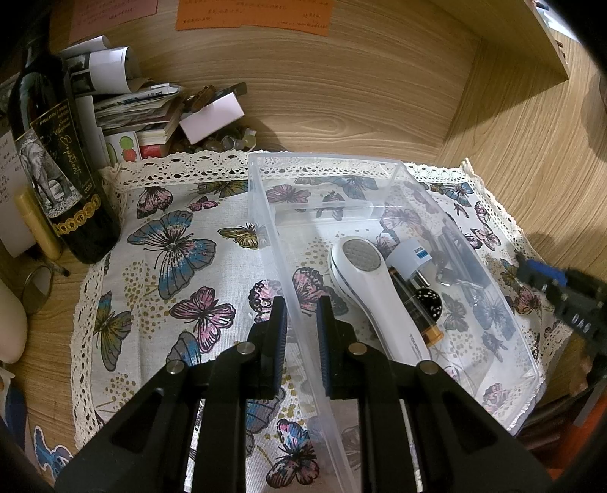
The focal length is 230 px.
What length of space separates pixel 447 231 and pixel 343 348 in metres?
0.160

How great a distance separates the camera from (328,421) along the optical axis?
3.03 inches

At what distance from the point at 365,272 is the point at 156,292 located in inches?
6.72

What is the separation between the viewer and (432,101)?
0.344 metres

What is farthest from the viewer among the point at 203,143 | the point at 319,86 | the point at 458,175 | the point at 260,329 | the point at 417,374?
the point at 458,175

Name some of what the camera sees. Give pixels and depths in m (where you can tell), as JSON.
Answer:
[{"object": "clear plastic bin", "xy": [266, 212]}, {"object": "butterfly cloth", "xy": [182, 266], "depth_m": 0.184}, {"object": "white handheld appliance", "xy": [374, 288], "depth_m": 0.165}, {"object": "white plug adapter", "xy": [412, 260], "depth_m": 0.188}]

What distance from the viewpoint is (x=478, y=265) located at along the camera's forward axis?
0.154 m

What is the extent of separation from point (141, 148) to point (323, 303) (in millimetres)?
238

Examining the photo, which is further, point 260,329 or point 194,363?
point 194,363

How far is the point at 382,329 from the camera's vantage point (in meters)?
0.152

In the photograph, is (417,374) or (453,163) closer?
(417,374)

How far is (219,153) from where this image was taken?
23.2 centimetres

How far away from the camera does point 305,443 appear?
0.370 feet

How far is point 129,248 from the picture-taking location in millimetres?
179

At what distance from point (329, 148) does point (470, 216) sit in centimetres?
28.1

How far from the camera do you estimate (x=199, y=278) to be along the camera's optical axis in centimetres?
18.0

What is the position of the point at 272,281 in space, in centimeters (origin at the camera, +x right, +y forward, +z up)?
(-2.5, 18.1, -2.8)

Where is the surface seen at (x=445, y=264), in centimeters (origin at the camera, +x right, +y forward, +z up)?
(13.6, 19.4, -1.8)
